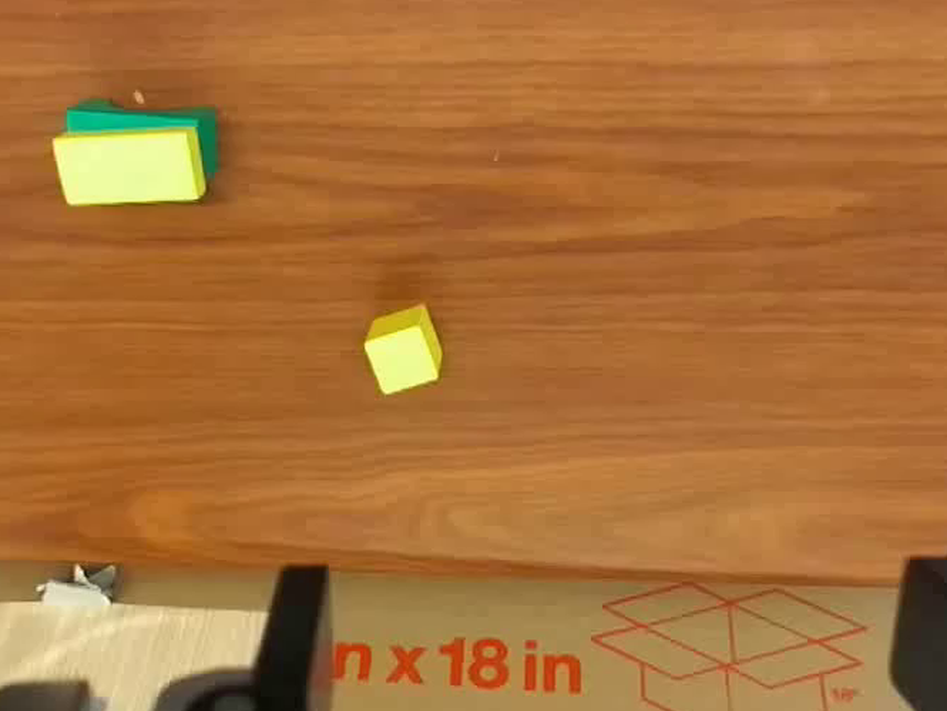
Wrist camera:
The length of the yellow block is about 6 cm.
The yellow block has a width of 3 cm.
